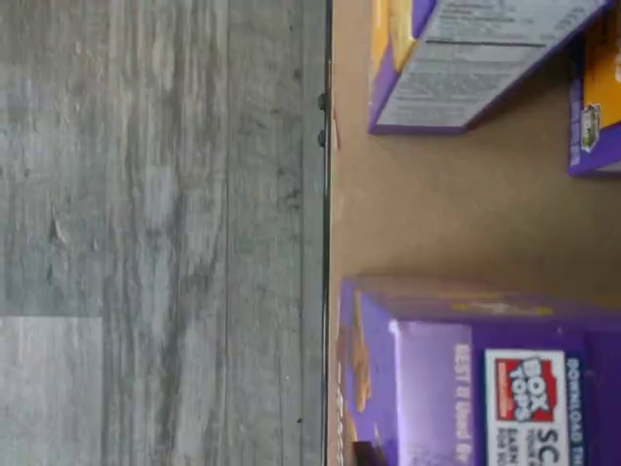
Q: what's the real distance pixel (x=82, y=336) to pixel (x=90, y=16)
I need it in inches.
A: 8 inches
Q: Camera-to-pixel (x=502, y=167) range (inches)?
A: 12 inches
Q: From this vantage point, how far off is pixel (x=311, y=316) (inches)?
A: 15 inches
